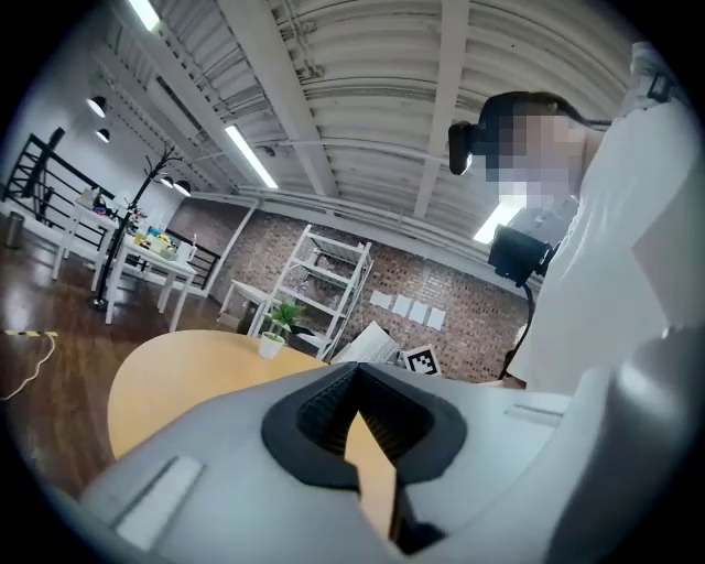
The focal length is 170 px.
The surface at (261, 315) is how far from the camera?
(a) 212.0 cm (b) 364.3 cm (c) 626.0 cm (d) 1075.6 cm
a
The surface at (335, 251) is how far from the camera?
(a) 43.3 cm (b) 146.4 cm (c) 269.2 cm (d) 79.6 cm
c
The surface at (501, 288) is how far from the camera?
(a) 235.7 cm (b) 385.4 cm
a
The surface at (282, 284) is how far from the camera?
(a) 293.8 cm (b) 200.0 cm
a
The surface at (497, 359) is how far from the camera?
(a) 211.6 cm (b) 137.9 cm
a
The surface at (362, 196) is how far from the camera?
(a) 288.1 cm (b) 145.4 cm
a
